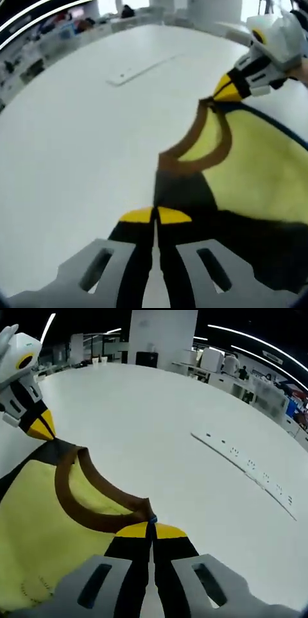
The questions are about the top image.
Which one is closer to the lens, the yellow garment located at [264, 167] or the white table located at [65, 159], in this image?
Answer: yellow garment
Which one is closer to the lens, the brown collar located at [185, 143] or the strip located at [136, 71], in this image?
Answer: brown collar
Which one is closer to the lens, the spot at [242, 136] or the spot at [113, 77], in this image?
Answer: spot at [242, 136]
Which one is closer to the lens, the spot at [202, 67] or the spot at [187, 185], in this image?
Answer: spot at [187, 185]
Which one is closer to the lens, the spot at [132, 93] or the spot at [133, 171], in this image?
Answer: spot at [133, 171]
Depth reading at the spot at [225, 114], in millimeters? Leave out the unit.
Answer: 186
